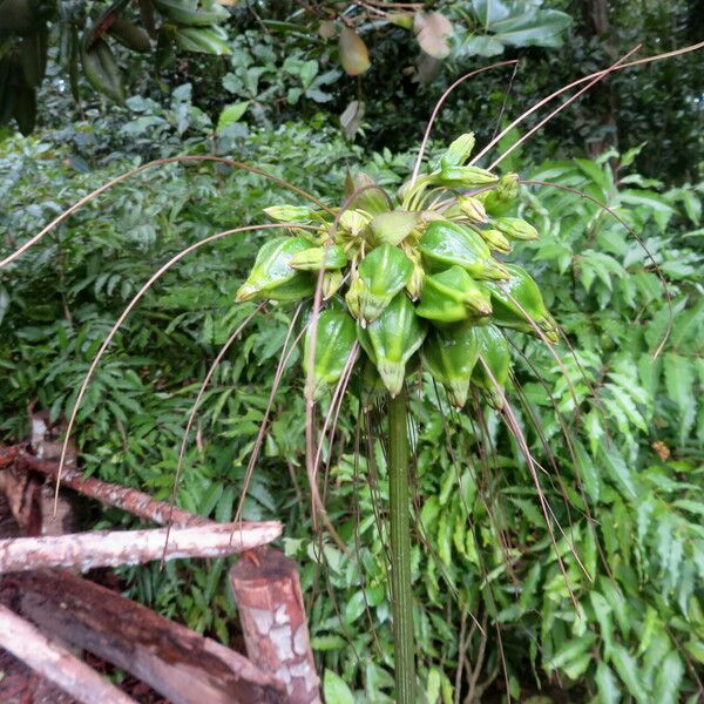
The tacca leontopetaloides plant @ column 406, row 311 appears at a camera distance of 23.1 inches.
Pixel column 499, row 299 is at a depth of 24.2 inches.
The distance from the camera to the green stem @ column 400, row 548 comes out to 25.0 inches.
The camera is separated from pixel column 338, row 352 by 23.7 inches.
The Euclidean distance from the green stem @ column 400, row 548 to the tacca leontopetaloides plant @ column 406, row 311 measures 6.7 inches.
The camera sees pixel column 444, row 284 at a depth of 22.5 inches.
As far as I can tell, pixel column 478, row 302 is 22.0 inches from the camera.
distance from pixel column 444, row 284 to pixel column 478, row 302 is roughly 1.1 inches
